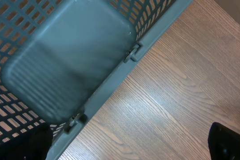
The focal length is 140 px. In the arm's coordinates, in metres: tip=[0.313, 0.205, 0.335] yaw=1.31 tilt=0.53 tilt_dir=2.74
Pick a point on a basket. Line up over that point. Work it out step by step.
Basket: pixel (69, 66)
Where the gripper would land: (112, 99)
Error right in the picture ≈ -0.131 m
Error up in the picture ≈ 0.096 m
Picture right, in the arm's axes = (cos(yaw), sin(yaw)) = (cos(1.31), sin(1.31)) = (0.258, 0.966)
Picture up, in the arm's axes = (-sin(yaw), cos(yaw)) = (-0.966, 0.258)
Move = error right · picture right + error up · picture up = -0.131 · (0.258, 0.966) + 0.096 · (-0.966, 0.258) = (-0.127, -0.102) m
New position = tip + move = (0.313, 0.205) + (-0.127, -0.102) = (0.186, 0.103) m
Length of the move = √((-0.127)² + (-0.102)²) = 0.163 m
Already lined up (within 0.02 m)? 0.163 ≥ 0.02, so no
